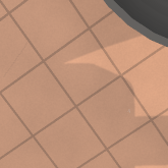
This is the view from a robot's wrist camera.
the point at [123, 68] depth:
0.180 m
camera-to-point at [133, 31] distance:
0.177 m
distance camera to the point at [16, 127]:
0.187 m
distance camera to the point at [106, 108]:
0.183 m
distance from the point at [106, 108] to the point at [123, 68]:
0.022 m
